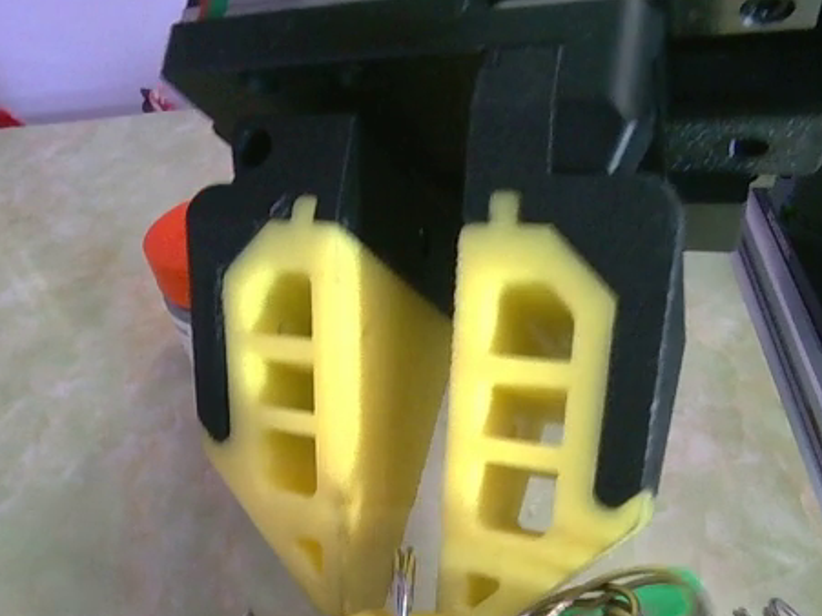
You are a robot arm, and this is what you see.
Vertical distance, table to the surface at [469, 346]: 17 centimetres
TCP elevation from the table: 14 centimetres
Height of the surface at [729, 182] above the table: 17 centimetres
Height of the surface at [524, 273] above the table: 18 centimetres
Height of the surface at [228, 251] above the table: 18 centimetres
